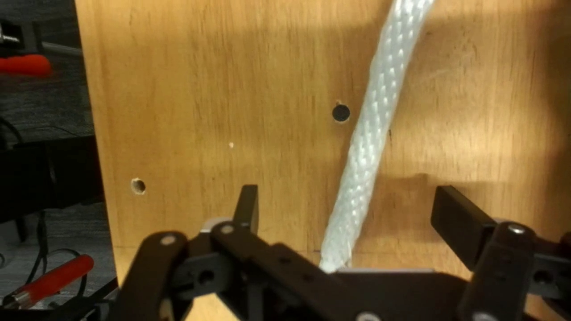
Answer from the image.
- depth from camera for the point at (190,241)
Options: 71 millimetres | 44 millimetres | 115 millimetres | 27 millimetres
- 115 millimetres
- From the point at (472,118), how far is the point at (556,123)?
Options: 40 millimetres | 66 millimetres
- 40 millimetres
- Who's farther from the camera here, the point at (109,191) or the point at (408,59)?
Options: the point at (109,191) | the point at (408,59)
- the point at (109,191)
- Can you estimate how far the point at (412,27) is from the point at (408,59)?
- 15 millimetres.
- Find the depth of the point at (556,123).
Options: 441 millimetres | 271 millimetres | 166 millimetres | 102 millimetres
- 166 millimetres
- Which is farther away in this picture, the point at (472,118) or the point at (412,27)?
Options: the point at (472,118) | the point at (412,27)
- the point at (472,118)
- How far does the camera sit from the point at (339,31)?
Options: 176 millimetres | 89 millimetres
- 176 millimetres
